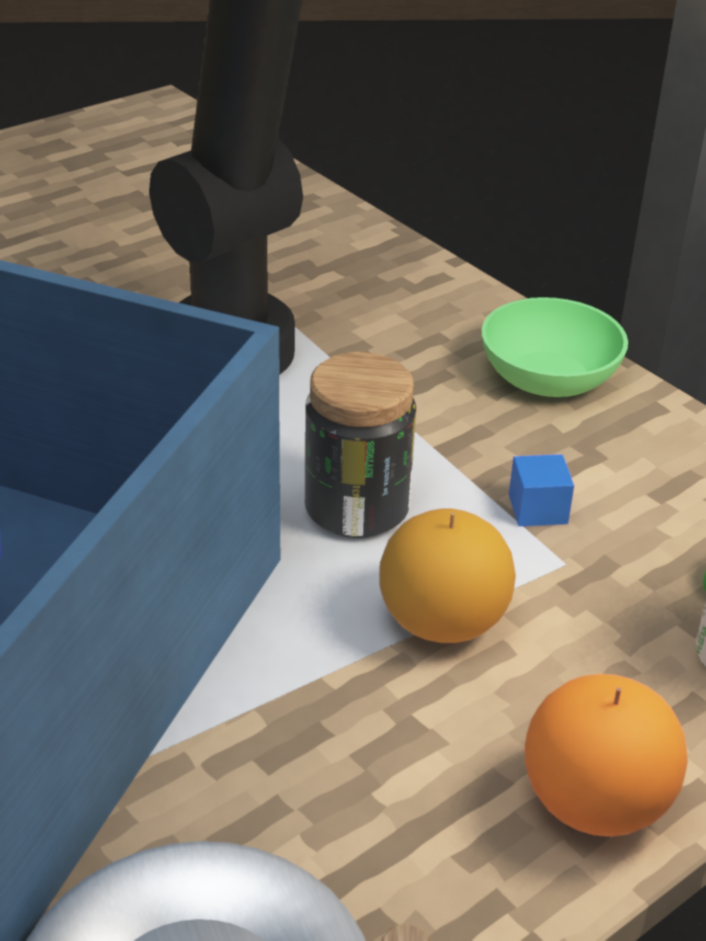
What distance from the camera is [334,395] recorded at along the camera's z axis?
81.4 centimetres

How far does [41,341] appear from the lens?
31.78 inches

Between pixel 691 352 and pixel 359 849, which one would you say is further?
pixel 691 352

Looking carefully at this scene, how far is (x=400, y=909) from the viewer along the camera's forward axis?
65.7 cm

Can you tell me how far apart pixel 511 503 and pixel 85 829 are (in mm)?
362

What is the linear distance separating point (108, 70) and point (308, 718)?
2.774 meters

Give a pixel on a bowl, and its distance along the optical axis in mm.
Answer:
(553, 345), 1041 mm

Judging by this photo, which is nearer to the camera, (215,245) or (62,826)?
(62,826)

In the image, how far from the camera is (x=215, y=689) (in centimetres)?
76.5

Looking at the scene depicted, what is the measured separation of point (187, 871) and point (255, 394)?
0.249m

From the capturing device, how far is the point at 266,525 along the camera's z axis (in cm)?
80.9

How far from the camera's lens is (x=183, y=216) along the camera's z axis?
0.927 meters

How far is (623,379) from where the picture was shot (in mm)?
1020

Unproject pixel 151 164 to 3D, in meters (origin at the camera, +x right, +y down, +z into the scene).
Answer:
(-0.189, -0.287, 1.284)

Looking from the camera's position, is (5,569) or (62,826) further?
(5,569)

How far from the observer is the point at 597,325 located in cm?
102.8

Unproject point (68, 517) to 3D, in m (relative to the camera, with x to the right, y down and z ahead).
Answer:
(-0.181, 0.030, 0.873)

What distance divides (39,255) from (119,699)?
1.885ft
